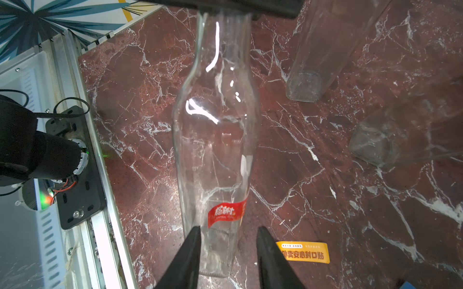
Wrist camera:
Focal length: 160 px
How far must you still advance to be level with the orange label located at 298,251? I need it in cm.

6.9

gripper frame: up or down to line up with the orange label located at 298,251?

down

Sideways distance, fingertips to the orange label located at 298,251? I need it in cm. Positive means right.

+9.1

